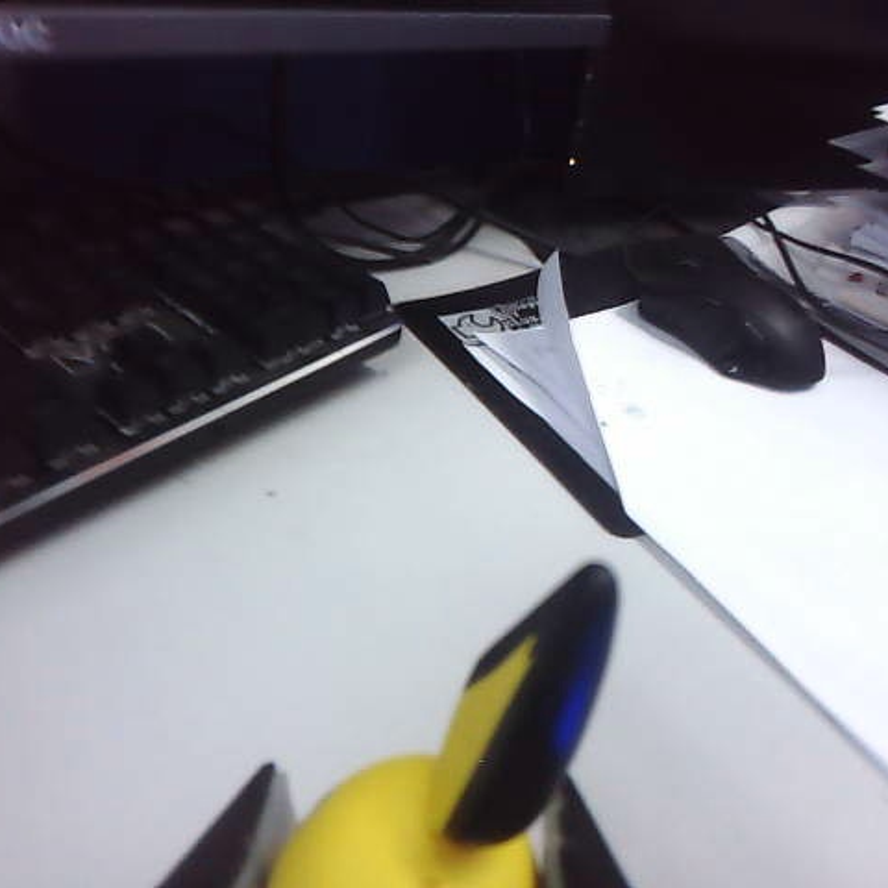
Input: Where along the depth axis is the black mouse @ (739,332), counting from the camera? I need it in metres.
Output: 0.444
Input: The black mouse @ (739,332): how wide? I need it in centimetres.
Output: 5.7
